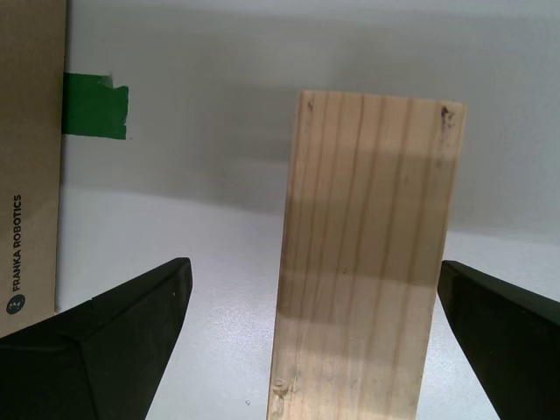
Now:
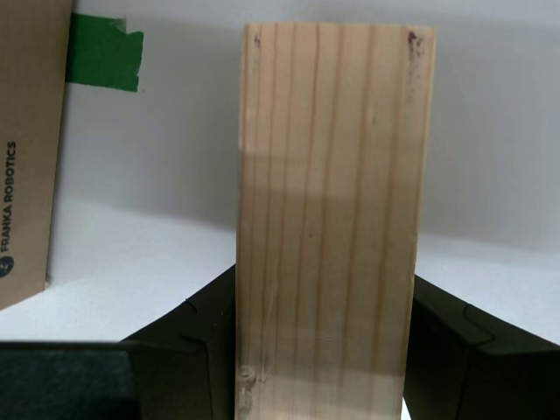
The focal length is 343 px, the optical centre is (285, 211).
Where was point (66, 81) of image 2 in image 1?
[63, 133]
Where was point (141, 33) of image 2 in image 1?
[126, 87]
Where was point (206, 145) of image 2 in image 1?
[190, 184]
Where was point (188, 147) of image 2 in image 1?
[174, 186]
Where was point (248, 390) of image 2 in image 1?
moved
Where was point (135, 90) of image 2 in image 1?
[123, 138]
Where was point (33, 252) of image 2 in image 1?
[42, 288]
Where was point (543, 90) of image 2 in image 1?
[490, 119]
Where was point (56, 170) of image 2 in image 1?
[58, 212]
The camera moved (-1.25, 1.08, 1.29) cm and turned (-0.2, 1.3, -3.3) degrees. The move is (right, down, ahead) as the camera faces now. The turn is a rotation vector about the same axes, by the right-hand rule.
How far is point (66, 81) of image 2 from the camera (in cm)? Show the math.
Match in image 1: (63, 133)
Lens distortion: small
Without the rotation = (63, 133) rotated by (0.2, -1.3, 3.3) degrees = (57, 117)
Parallax in y = 117 - 81 = 36 px
Pixels from centre = 117 - 211 = -94 px
Depth = (focal length * move down - pixels from centre * move ahead) / parallax = (343 * 1.08 - (-94) * 1.29) / 36 = (370.44 - (-121.26)) / 36 = 491.7 / 36 = 13.7 cm
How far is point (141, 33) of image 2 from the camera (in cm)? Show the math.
Match in image 1: (126, 87)
Lens distortion: small
Without the rotation = (126, 87) rotated by (0.2, -1.3, 3.3) degrees = (124, 75)
Parallax in y = 75 - 33 = 42 px
Pixels from centre = 75 - 211 = -136 px
Depth = (focal length * move down - pixels from centre * move ahead) / parallax = (343 * 1.08 - (-136) * 1.29) / 42 = (370.44 - (-175.44)) / 42 = 545.88 / 42 = 13.0 cm
